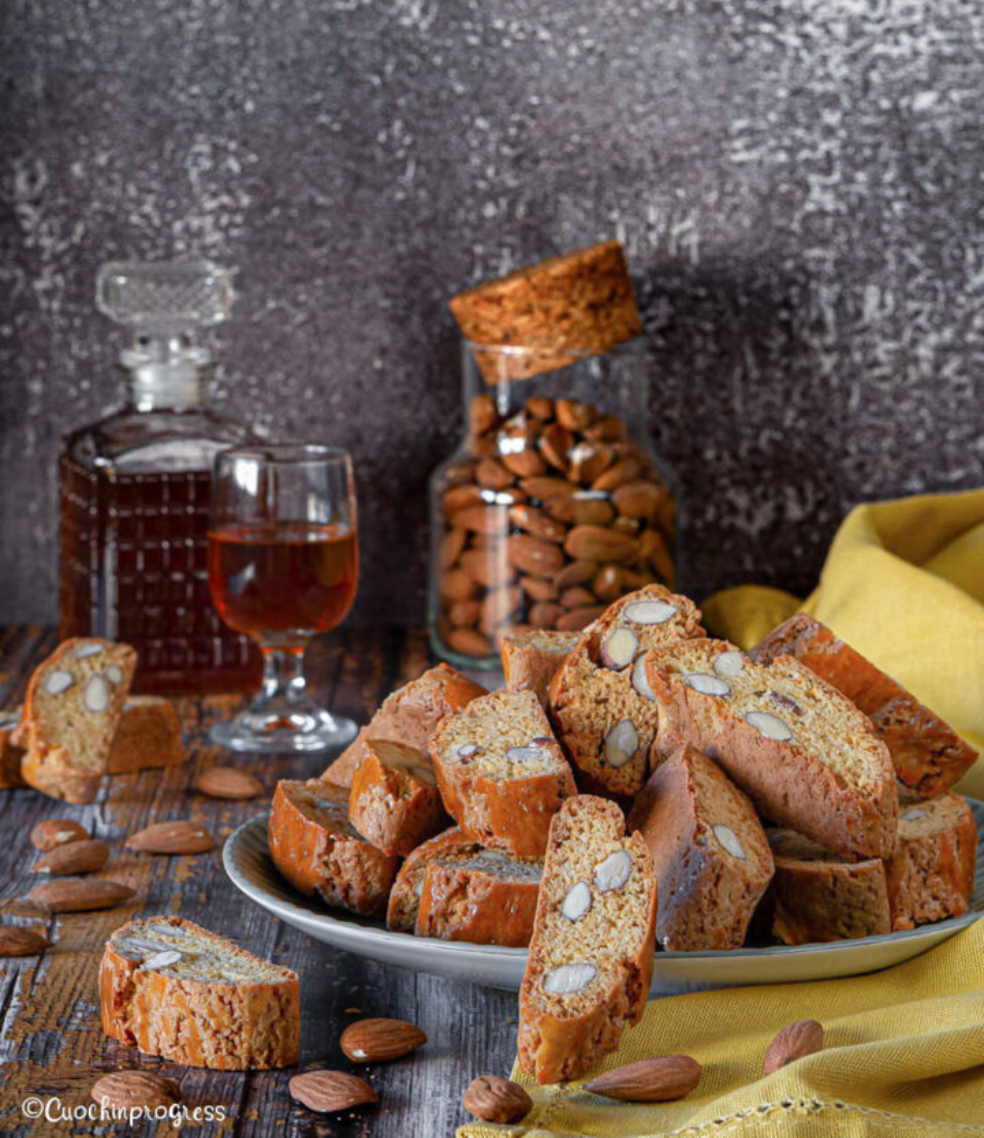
For my lab report, what is the width of the glass jar of almonds at (545, 497)? Answer in a sentence.

The real-world width of the glass jar of almonds at (545, 497) is close to 8.7 cm.

For my lab report, what is the width of the stemmed glass at (282, 580)? Answer in a sentence.

The real-world width of the stemmed glass at (282, 580) is close to 4.7 cm.

For my lab report, what is the width of the almond biscotti slice at (586, 943)? Answer in a sentence.

The real-world width of the almond biscotti slice at (586, 943) is close to 2.8 cm.

Could you estimate how far the whole almond at (649, 1079) is from the camera? Answer in a sentence.

The camera sees the whole almond at (649, 1079) at a depth of 54.7 cm.

